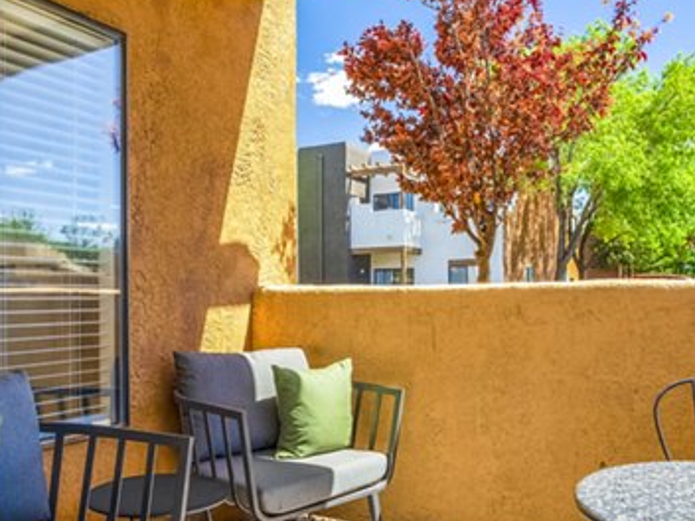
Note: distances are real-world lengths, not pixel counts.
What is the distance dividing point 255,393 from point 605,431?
154cm

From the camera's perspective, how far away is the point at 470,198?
4.91 metres

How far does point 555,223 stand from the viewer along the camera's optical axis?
34.7ft

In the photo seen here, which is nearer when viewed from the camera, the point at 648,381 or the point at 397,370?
the point at 648,381

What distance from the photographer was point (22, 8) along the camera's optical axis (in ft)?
8.04

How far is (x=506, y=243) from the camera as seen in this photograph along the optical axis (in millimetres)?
7537

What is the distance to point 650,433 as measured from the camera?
2.70 m

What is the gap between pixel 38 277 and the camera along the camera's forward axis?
2.45 metres

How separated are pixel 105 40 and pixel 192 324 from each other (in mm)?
1324

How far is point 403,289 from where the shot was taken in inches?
129

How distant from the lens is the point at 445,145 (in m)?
4.91

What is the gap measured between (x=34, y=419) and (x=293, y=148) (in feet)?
8.32

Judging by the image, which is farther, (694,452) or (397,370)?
(397,370)

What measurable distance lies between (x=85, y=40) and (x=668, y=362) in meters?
2.74

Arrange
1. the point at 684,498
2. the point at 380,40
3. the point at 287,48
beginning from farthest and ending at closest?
the point at 380,40 > the point at 287,48 > the point at 684,498

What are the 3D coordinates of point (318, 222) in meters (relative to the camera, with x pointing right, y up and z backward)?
(-0.66, 0.85, -14.79)

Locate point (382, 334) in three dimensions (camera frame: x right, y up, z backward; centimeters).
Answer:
(17, -38, -328)

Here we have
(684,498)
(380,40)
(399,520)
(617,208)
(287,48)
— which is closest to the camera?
(684,498)

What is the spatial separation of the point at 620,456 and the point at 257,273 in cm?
206

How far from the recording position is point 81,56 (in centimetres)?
269

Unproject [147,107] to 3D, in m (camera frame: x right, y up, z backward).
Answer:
(-0.90, 0.68, -2.94)

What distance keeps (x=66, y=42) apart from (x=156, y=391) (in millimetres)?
1518
